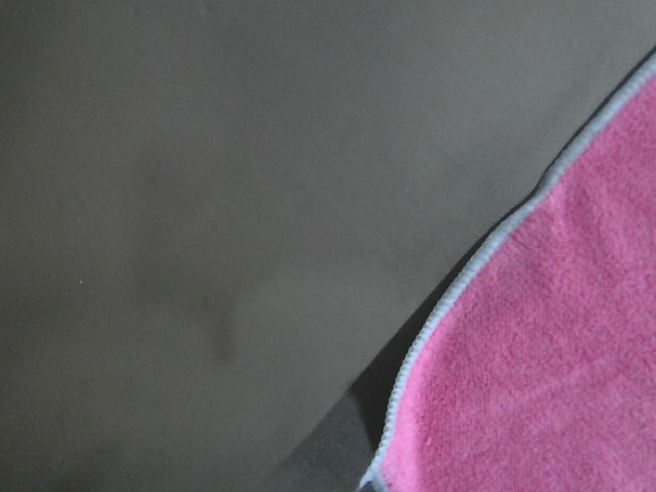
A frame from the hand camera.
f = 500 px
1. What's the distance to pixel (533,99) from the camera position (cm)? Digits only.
20.4
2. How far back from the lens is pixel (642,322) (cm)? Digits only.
19.9
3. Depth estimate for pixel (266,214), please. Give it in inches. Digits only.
8.2
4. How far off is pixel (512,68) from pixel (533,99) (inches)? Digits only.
0.6
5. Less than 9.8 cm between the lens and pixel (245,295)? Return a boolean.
False
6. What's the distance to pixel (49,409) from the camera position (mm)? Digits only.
213
